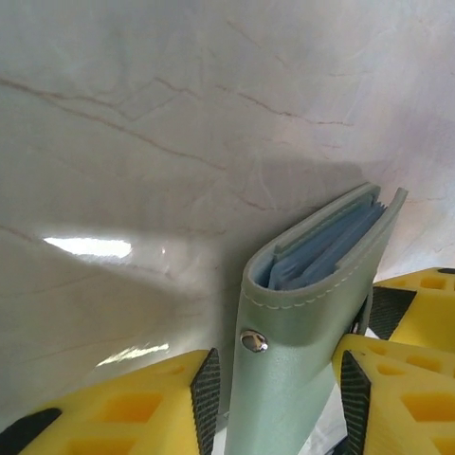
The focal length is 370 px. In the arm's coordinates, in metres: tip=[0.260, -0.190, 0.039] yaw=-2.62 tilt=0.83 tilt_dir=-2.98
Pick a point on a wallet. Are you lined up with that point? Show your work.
Wallet: pixel (302, 313)
Spot straight below the gripper: (275, 364)
Offset right in the picture: about 0.007 m
Offset up in the picture: about 0.017 m
Picture right, in the arm's axes = (cos(yaw), sin(yaw)) = (cos(-2.62), sin(-2.62)) = (-0.867, -0.498)
Picture up, in the arm's axes = (-sin(yaw), cos(yaw)) = (0.498, -0.867)
Move = offset right * picture right + offset up * picture up = 0.007 * (-0.867, -0.498) + 0.017 * (0.498, -0.867) = (0.002, -0.018) m
Target = tip + move = (0.260, -0.190) + (0.002, -0.018) = (0.262, -0.208) m
Length of the move = sqrt(0.002^2 + (-0.018)^2) = 0.018 m
Lined up (within 0.02 m)? 0.018 < 0.02, so yes
